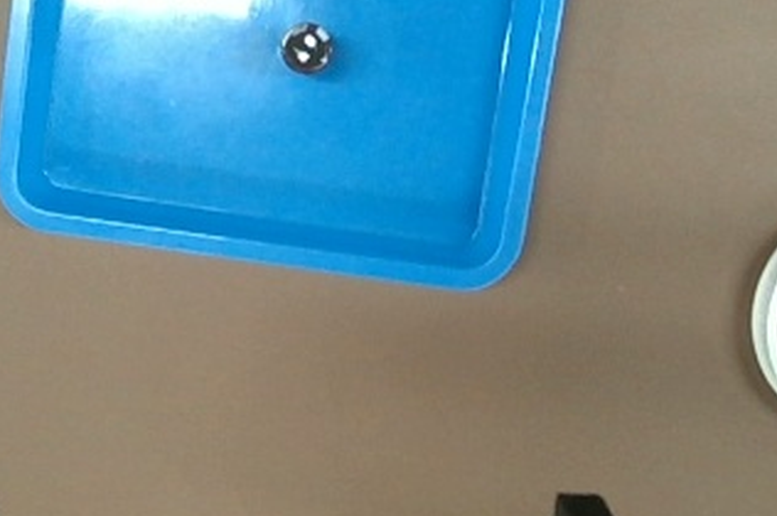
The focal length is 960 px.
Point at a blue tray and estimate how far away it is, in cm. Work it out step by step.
Position in the image: (30, 79)
Opposite edges: (13, 8), (551, 84)
Apparent size = √((551 − 13)² + (84 − 8)²) = 543 px
True size ≈ 33.7 cm
Distance from the camera = focal length × true size / apparent size = 960 × 33.7 / 543 = 59.6 cm
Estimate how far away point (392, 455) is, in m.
0.647
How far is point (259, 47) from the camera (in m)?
0.612
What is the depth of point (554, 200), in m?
0.627
